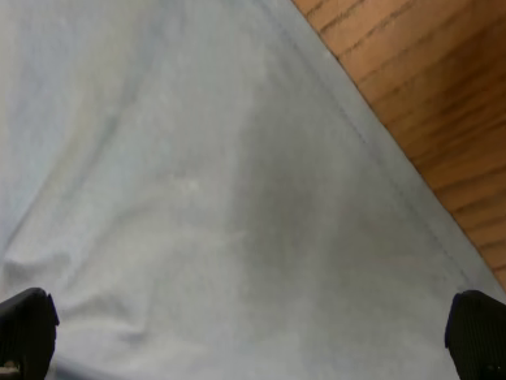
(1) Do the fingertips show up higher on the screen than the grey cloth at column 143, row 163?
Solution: No
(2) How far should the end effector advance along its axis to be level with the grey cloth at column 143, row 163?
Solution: Around 10.4 centimetres
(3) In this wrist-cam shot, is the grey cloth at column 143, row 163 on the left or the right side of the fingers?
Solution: Left
